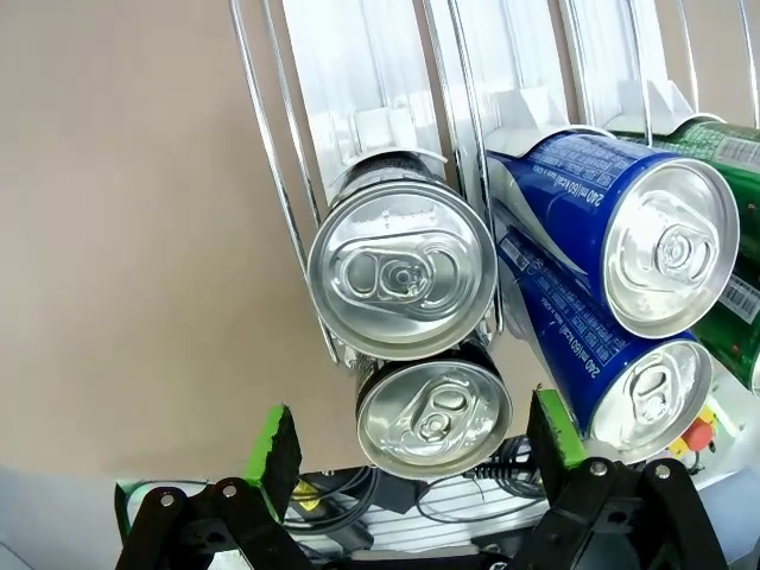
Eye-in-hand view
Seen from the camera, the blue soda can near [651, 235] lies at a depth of 3.7 inches.
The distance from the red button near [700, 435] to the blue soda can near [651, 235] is 18.1 inches.
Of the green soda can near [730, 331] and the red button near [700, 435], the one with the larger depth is the red button.
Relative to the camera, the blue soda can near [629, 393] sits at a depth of 4.5 inches.
